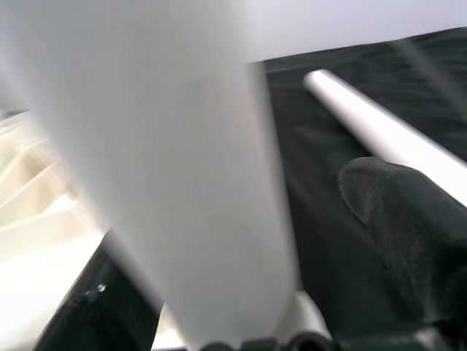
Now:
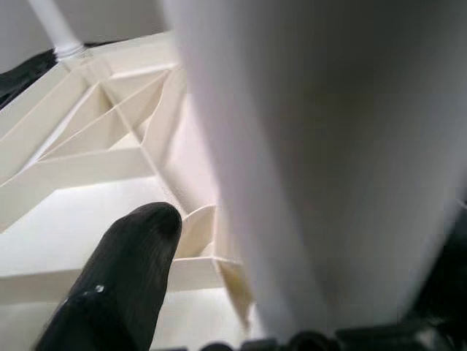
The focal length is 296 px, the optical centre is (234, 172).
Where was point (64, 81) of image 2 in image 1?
out of view
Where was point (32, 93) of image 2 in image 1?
out of view
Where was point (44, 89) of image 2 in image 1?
out of view
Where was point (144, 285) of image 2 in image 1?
on the gripper
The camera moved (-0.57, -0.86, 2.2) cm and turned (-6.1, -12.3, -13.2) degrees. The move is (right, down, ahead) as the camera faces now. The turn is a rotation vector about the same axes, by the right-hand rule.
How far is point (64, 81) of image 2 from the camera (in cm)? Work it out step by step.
Match in image 1: out of view, so can't triangulate
Depth by eye: about 32.0 cm
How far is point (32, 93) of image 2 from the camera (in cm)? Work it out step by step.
Match in image 1: out of view, so can't triangulate
Depth by eye: about 29.1 cm
